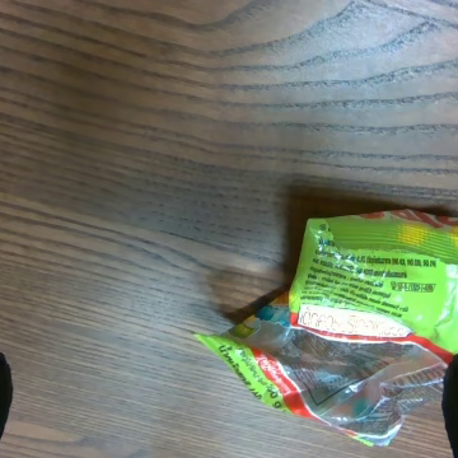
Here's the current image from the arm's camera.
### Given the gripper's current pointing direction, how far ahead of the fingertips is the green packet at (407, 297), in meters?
approximately 0.064 meters

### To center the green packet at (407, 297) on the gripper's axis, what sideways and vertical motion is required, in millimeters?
right by 74 millimeters, then down by 23 millimeters

